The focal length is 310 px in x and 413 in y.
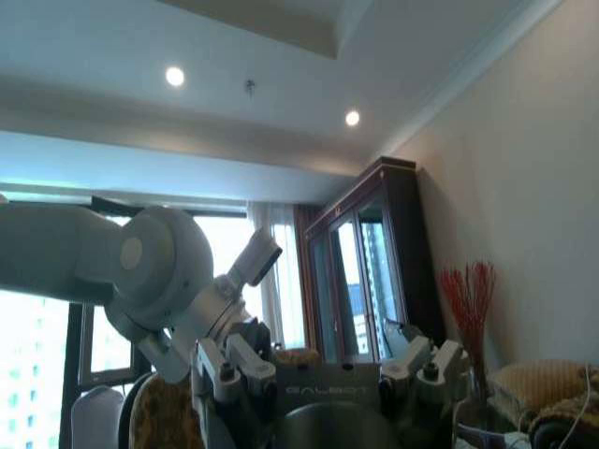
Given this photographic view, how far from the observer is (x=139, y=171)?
2.75 m

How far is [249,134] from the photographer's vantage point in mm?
2914

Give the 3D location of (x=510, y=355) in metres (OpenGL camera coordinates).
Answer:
(1.423, -0.652, -2.074)

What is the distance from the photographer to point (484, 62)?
7.494 ft

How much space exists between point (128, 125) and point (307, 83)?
1462mm

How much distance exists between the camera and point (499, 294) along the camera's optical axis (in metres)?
2.15

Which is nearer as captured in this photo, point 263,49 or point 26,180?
point 263,49

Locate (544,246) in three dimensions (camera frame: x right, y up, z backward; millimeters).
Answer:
(1521, -81, -1907)

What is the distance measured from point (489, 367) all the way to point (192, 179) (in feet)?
9.26

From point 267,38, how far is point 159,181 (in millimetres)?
1611

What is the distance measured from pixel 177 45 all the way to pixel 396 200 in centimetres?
190.0

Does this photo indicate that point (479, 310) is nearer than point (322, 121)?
Yes

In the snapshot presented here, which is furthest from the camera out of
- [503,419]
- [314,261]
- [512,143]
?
[314,261]

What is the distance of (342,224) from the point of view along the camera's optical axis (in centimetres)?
329.1

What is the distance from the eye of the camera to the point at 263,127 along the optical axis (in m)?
2.89

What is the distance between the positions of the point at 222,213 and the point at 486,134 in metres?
3.03

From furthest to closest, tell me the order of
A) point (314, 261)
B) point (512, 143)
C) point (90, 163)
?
1. point (314, 261)
2. point (90, 163)
3. point (512, 143)

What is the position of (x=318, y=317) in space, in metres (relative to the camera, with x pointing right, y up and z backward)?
(0.185, -0.800, -3.689)

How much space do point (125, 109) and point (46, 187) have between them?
123.3 cm

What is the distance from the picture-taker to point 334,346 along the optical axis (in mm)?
3315

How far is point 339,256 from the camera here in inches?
131.18

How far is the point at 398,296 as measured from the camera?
2.44 meters

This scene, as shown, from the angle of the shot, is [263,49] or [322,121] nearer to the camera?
[263,49]
